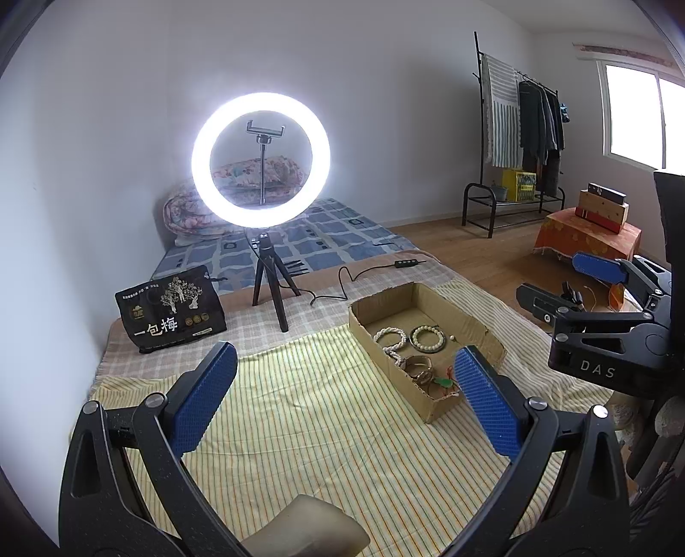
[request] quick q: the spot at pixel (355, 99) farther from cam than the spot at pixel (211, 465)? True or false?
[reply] True
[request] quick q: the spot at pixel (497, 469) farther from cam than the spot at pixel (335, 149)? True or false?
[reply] False
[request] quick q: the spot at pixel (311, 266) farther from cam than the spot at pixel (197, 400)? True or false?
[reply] True
